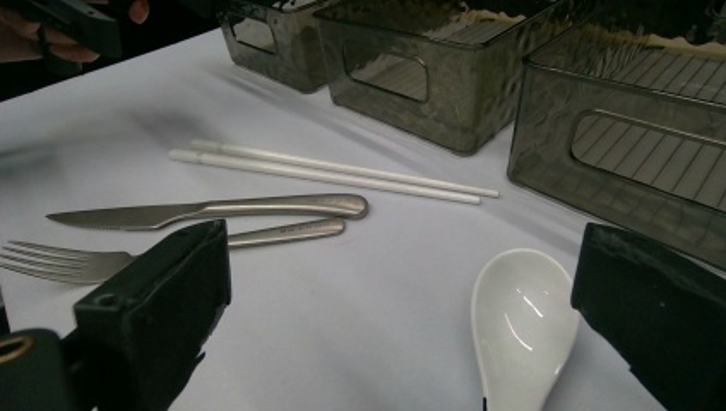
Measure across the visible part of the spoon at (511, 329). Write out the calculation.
True size ≈ 4.1 cm
Opposite edges: (471, 329), (577, 329)
Size in pixels = 577 - 471 = 106 px
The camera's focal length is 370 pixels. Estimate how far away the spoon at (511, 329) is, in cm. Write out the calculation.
Distance = focal length * true size / size in pixels = 370 * 4.1 / 106 = 14.3 cm
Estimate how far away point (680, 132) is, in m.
0.153
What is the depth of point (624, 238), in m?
0.077
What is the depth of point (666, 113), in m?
0.153
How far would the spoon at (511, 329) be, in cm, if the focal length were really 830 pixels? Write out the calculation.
Distance = focal length * true size / size in pixels = 830 * 4.1 / 106 = 32.1 cm
